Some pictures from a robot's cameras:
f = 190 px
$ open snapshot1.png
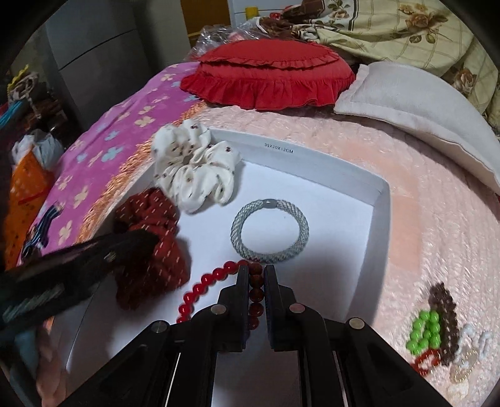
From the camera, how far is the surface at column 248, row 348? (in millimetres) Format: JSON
{"value_mm": 108}
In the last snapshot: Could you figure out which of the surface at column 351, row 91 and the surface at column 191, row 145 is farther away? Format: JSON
{"value": "surface at column 351, row 91"}
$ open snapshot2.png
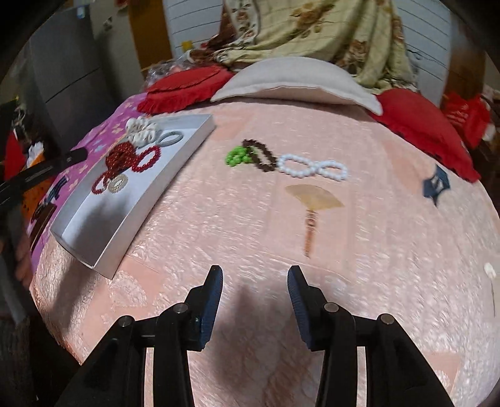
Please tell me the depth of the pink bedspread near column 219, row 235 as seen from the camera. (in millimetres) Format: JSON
{"value_mm": 210}
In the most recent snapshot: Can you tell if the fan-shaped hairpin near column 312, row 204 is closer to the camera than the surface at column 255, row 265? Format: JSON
{"value": false}
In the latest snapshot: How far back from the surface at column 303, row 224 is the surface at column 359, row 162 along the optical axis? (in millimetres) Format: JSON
{"value_mm": 60}
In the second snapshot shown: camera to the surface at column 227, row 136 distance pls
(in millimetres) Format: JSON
{"value_mm": 333}
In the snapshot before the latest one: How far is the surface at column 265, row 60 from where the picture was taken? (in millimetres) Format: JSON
{"value_mm": 213}
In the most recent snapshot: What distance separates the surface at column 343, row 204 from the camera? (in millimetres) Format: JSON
{"value_mm": 224}
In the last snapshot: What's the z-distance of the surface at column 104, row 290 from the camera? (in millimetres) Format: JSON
{"value_mm": 173}
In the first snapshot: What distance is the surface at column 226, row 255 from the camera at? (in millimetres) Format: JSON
{"value_mm": 142}
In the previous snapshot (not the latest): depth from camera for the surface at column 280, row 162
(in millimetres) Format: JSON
{"value_mm": 174}
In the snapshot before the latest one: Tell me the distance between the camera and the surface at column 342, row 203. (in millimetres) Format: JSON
{"value_mm": 156}
